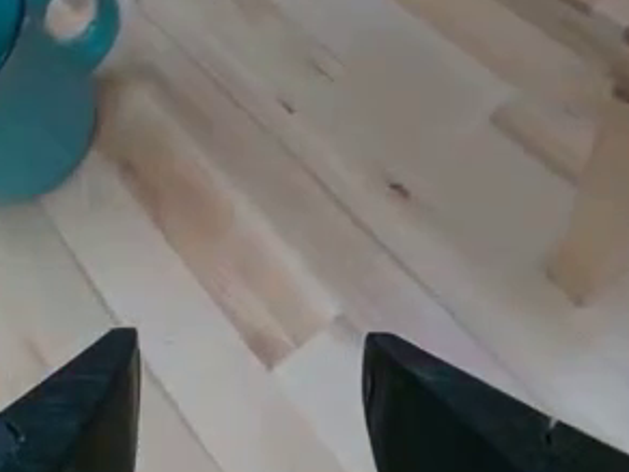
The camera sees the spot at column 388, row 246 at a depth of 34.2 cm.
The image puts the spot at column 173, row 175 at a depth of 37.9 cm.
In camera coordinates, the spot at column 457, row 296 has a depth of 32.8 cm.
